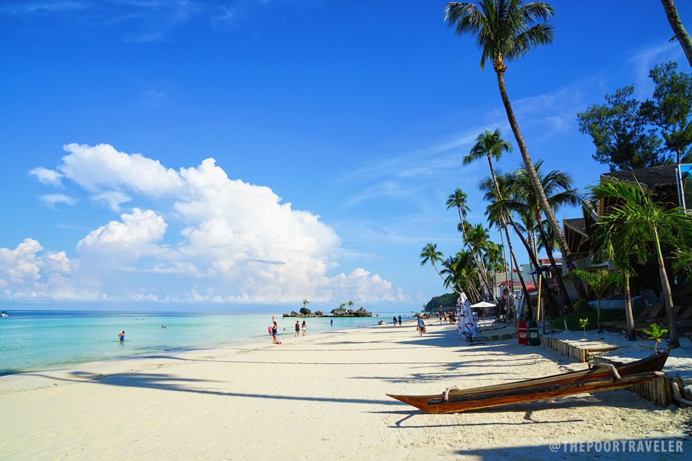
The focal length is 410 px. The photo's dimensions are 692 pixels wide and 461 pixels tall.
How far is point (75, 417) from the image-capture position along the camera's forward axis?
934 cm

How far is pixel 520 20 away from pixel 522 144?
6.06 meters

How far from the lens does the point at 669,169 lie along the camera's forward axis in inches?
645

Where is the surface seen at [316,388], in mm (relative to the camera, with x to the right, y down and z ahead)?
(-776, 4202, 10805)

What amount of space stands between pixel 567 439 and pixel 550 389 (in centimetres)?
97

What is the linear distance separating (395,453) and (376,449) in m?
0.32

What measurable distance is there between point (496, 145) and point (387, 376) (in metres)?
27.4

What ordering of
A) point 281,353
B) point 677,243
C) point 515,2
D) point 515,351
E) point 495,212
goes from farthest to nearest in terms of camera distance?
1. point 495,212
2. point 281,353
3. point 515,2
4. point 515,351
5. point 677,243

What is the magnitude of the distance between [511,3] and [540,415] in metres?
18.9

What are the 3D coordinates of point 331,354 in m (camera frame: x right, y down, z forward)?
(-0.73, 6.14, 20.03)

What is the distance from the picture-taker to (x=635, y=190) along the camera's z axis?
8961mm

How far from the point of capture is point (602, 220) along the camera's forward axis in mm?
10438

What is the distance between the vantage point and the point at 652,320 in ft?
41.2

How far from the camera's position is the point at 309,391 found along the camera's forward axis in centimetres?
1038

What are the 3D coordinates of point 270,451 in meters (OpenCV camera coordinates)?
(-1.13, 3.30, 6.05)

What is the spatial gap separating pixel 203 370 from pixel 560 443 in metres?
14.1

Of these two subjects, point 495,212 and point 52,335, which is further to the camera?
point 52,335

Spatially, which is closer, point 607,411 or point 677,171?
point 607,411

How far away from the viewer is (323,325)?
72.5 m

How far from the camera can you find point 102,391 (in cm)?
1268

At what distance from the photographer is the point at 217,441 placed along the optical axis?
6.74m

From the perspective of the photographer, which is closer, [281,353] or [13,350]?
[281,353]

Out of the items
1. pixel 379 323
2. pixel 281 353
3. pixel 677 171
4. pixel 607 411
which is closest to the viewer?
pixel 607 411
